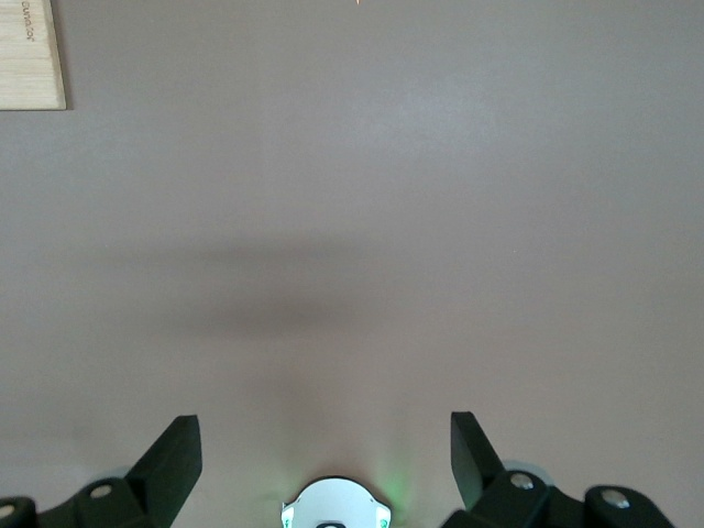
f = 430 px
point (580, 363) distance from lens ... 26.5 in
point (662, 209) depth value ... 24.2 in
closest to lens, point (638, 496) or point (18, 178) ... point (638, 496)
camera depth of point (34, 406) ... 28.2 in
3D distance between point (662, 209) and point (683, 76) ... 7.1 in
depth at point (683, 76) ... 22.7 in
